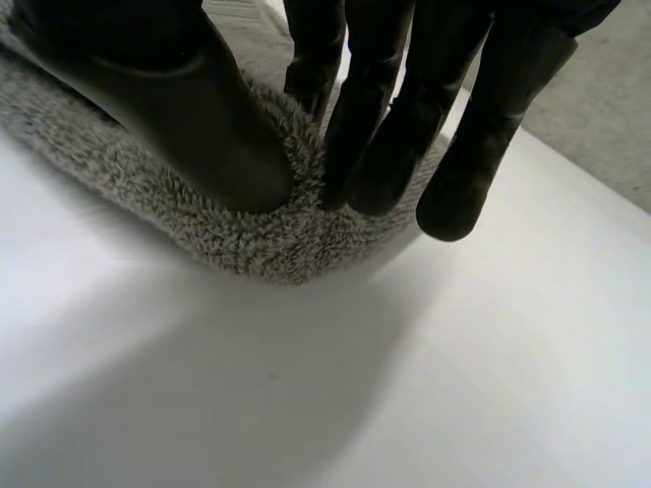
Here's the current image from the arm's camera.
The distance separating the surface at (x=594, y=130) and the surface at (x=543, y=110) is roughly 74 mm.
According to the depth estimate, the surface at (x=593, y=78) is 540 mm from the camera.
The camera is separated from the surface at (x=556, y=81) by 564 mm.
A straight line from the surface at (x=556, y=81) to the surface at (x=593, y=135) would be 92 mm long.
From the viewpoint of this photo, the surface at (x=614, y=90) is 532 mm away.
